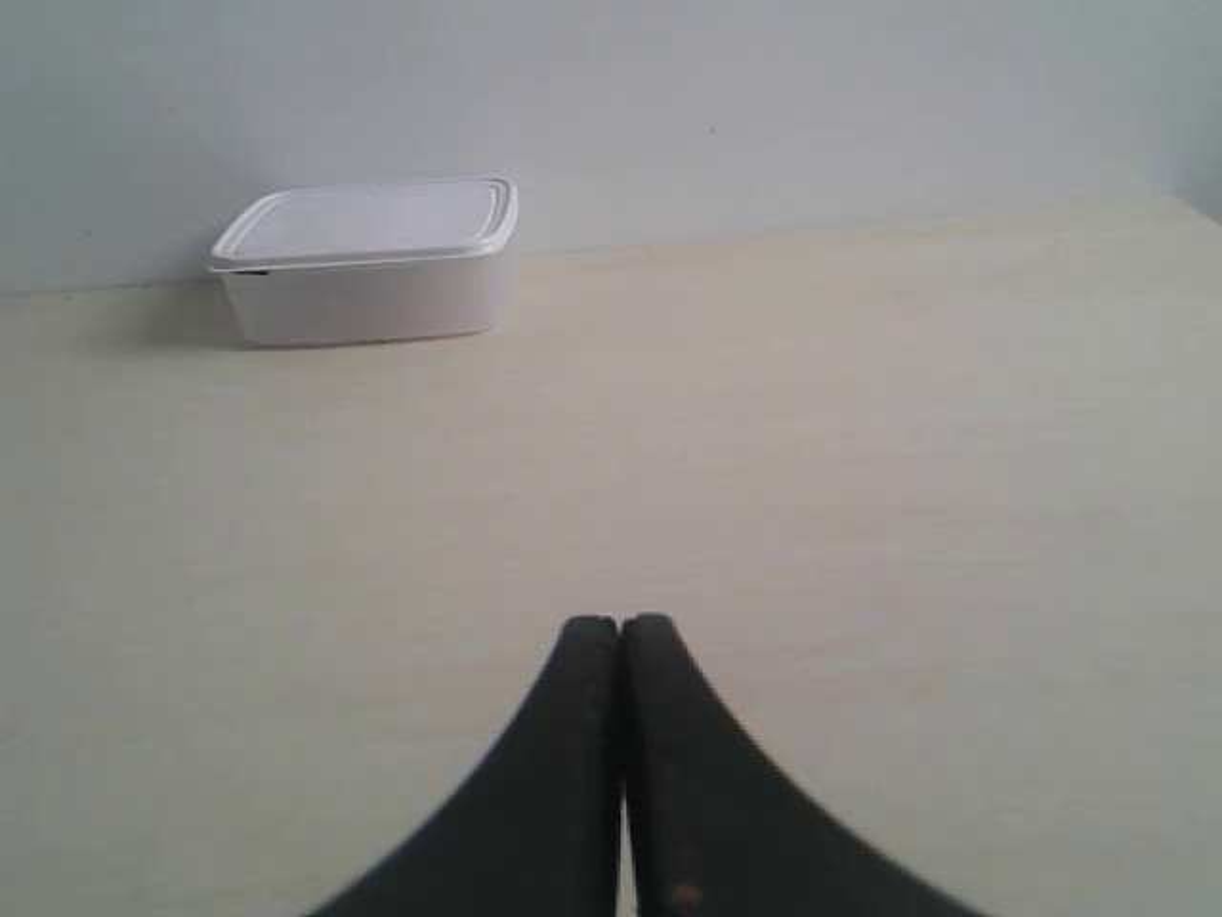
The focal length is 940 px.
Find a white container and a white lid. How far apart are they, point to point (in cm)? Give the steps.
White container: at (354, 262), depth ~ 58.2 cm
White lid: at (409, 220), depth ~ 62.2 cm
Difference in the image plane ~ 4.3 cm
Depth difference = 62.2 - 58.2 = 4.0 cm
Total distance = sqrt(difference in the image plane**2 + depth difference**2) = sqrt(4.3**2 + 4.0**2) = 5.9 cm
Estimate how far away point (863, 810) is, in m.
0.304
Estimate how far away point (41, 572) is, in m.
0.442
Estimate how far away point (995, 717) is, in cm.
33.0
